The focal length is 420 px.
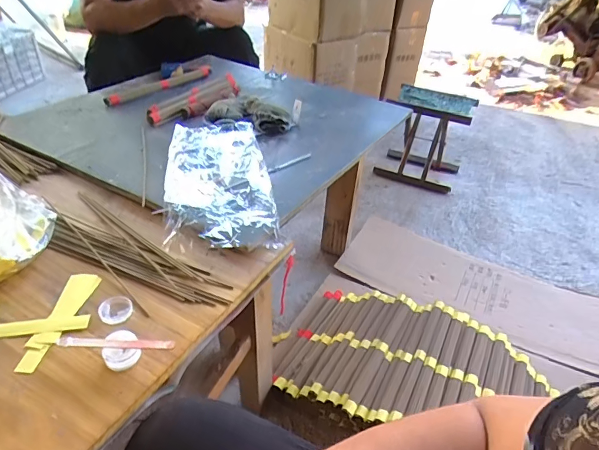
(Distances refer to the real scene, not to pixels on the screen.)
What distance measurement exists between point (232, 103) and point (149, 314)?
2.101 feet

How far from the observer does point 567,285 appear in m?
1.212

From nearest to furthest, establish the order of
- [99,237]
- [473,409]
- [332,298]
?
[473,409] < [99,237] < [332,298]

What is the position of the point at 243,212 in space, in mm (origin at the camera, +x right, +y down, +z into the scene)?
(-88, -20, 653)

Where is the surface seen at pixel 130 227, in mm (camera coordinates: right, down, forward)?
(-259, 4, 642)

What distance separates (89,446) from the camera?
1.265ft

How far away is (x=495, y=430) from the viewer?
26.9 cm

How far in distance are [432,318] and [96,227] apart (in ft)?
2.197

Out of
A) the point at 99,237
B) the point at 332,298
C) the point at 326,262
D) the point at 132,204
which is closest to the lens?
the point at 99,237

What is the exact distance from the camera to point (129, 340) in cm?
45.0

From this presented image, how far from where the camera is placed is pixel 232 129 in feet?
2.786

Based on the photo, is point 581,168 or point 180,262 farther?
point 581,168

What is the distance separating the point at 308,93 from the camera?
1070 mm

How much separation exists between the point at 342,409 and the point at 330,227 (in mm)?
566

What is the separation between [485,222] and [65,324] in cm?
132.1

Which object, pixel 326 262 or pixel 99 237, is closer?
pixel 99 237

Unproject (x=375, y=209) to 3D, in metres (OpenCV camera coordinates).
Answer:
(0.271, -0.053, 1.491)

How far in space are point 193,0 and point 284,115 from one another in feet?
2.012

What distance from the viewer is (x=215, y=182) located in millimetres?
705

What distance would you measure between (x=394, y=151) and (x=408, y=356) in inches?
46.39

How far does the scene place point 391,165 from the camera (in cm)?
170.9

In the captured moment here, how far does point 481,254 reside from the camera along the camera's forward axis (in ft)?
4.272

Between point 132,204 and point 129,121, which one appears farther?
point 129,121
